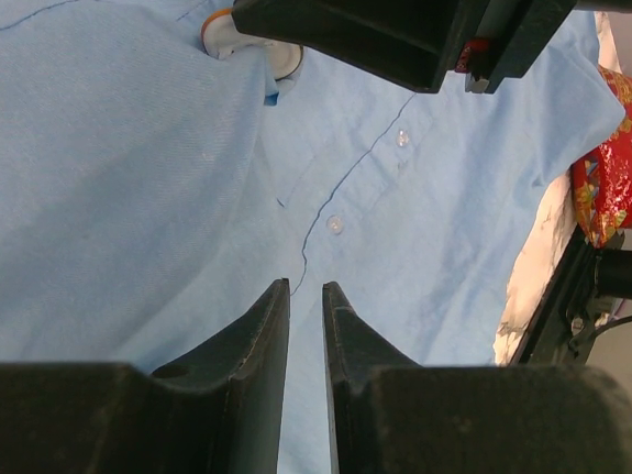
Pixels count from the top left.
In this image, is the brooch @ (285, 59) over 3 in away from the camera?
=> yes
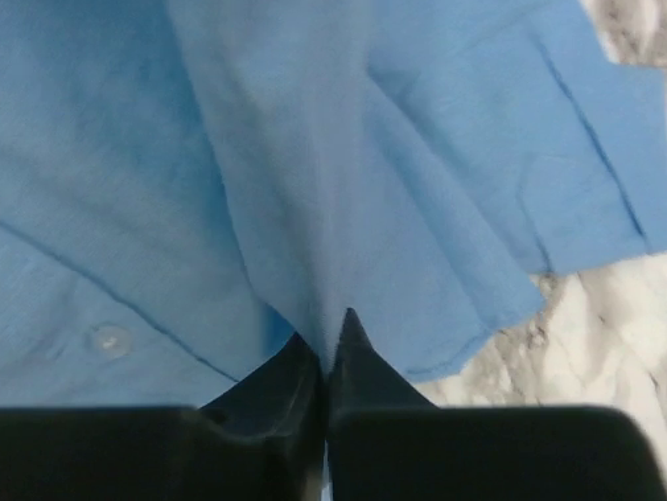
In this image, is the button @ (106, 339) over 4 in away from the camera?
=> yes
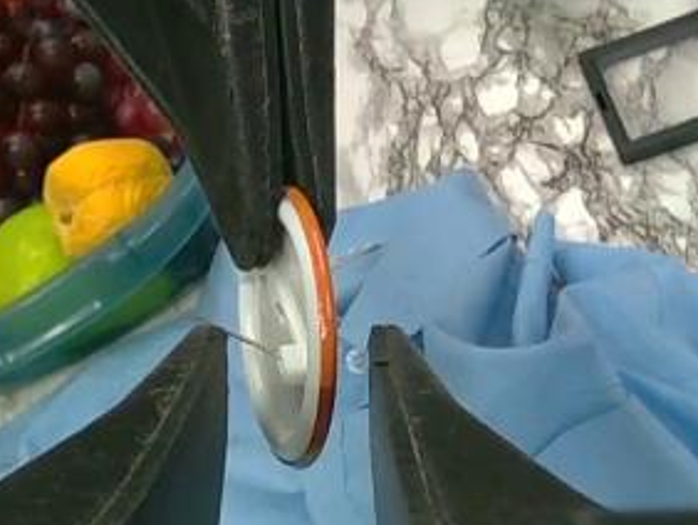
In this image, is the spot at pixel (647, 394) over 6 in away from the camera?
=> yes
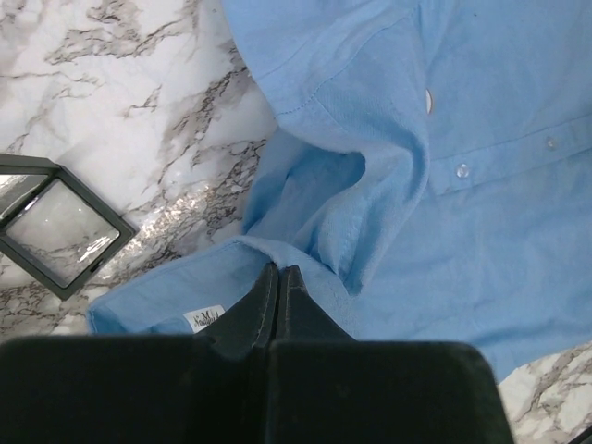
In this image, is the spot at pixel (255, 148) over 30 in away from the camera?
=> no
